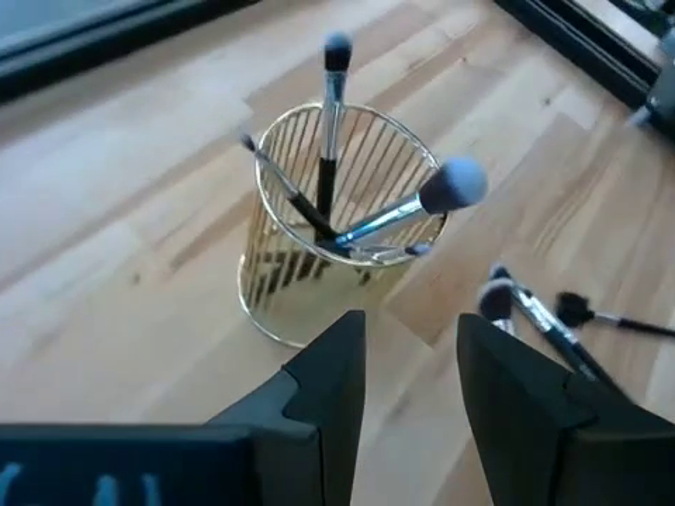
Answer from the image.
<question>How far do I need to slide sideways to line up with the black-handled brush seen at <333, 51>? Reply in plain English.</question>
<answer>The off-center distance of the black-handled brush seen at <333, 51> from the gripper centerline is 0.029 metres to the left.</answer>
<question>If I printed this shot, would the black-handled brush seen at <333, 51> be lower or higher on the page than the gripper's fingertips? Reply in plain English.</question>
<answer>The black-handled brush seen at <333, 51> is higher in the shot.</answer>
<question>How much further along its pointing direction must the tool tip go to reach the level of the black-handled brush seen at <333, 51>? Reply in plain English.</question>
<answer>The axial distance from the jaws to the black-handled brush seen at <333, 51> is 0.103 metres.</answer>
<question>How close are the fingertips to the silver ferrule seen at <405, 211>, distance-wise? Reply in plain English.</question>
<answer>The silver ferrule seen at <405, 211> is located 0.080 metres from the end effector's fingertips.</answer>
